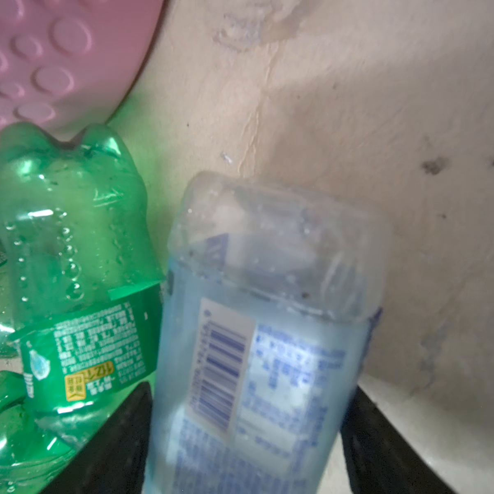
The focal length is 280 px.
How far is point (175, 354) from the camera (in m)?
0.076
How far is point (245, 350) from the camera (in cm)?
6.6
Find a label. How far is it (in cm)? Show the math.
Location: (89, 354)
Opposite edges: (83, 310), (110, 392)
Size in the image = sqrt((110 - 83)^2 + (392 - 310)^2) = 86 px
True size: about 3.0 cm
Distance = focal length * true size / size in the image = 280 * 3.0 / 86 = 9.8 cm
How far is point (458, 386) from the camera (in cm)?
9.3
